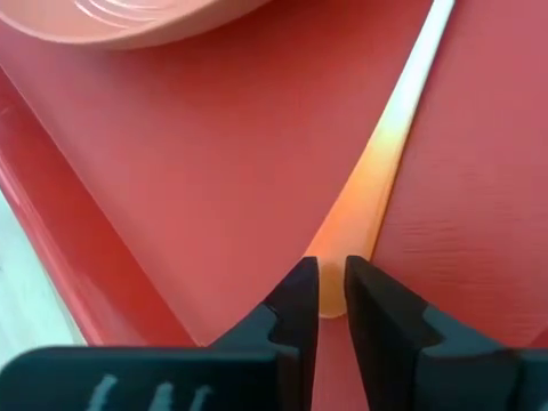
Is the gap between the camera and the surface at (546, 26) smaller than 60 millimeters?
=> No.
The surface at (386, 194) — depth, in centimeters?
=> 10.5 centimeters.
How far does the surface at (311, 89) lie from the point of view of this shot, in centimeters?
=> 12.1 centimeters.
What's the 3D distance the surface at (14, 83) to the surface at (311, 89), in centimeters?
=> 17.1 centimeters.
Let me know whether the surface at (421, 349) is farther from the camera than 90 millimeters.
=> No.
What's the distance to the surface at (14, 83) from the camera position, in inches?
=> 7.9 inches.
